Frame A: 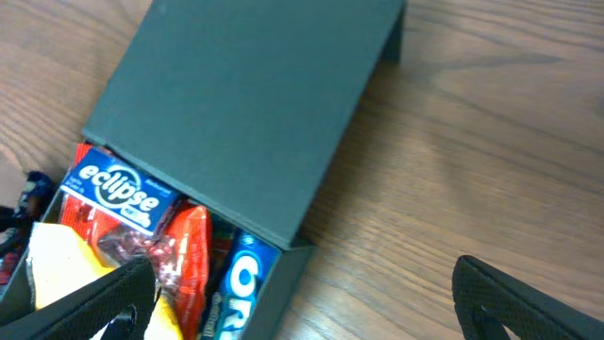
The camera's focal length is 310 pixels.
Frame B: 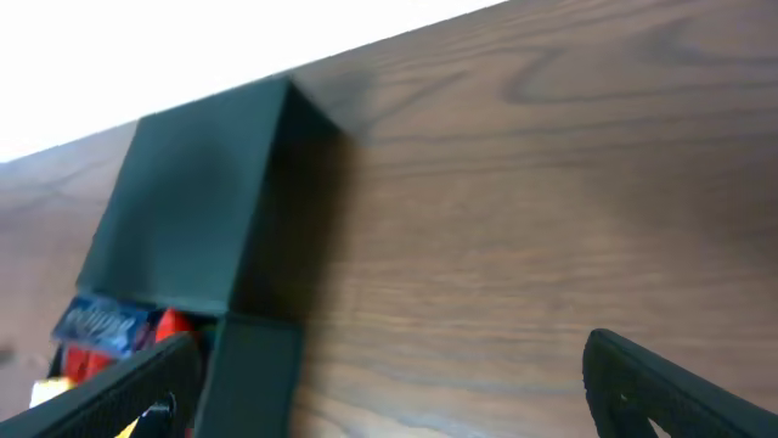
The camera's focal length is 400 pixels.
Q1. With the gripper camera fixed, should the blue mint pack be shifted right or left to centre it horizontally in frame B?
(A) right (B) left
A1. A

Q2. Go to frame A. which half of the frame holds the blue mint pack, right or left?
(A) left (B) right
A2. A

